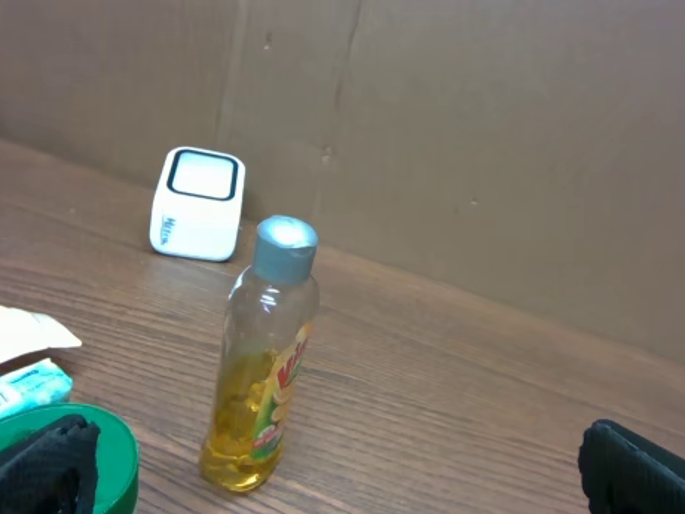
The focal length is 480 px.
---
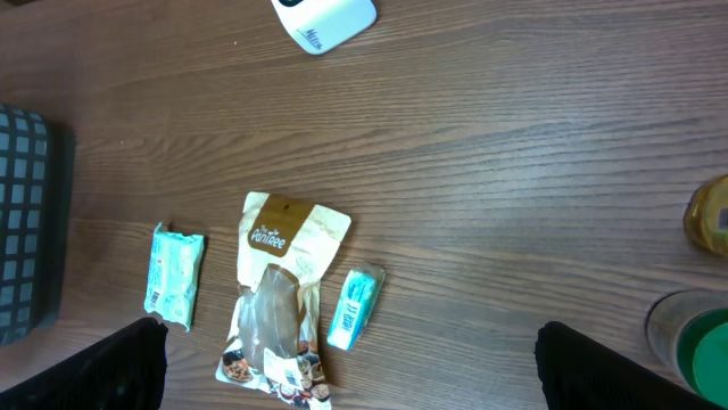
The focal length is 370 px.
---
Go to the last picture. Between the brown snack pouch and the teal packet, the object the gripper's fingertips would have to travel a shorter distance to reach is the brown snack pouch.
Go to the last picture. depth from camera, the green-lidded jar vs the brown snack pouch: closer
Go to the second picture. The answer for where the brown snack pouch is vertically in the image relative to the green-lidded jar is up.
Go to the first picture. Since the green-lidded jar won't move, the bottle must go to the left in the image to meet it.
